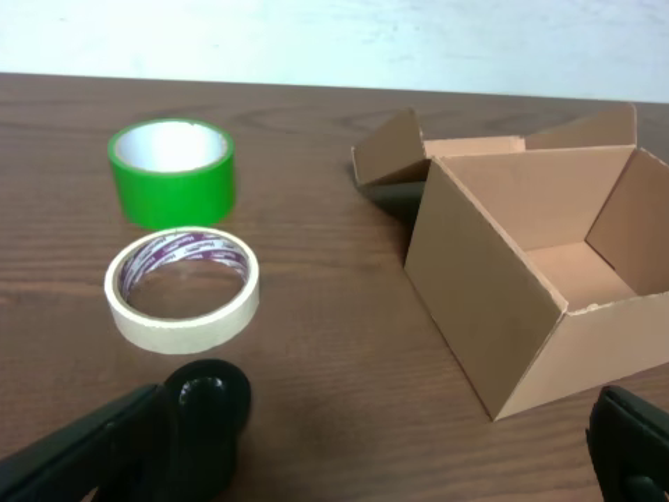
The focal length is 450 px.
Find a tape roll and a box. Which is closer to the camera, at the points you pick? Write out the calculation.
Tape roll: at (190, 243), depth ≈ 31.6 cm
Box: at (587, 265), depth ≈ 39.2 cm
Compare the depths: 31.6 < 39.2
Closer to the camera: tape roll
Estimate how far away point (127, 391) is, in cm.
24.4
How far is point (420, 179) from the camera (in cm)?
33.8
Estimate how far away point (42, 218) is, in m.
0.335
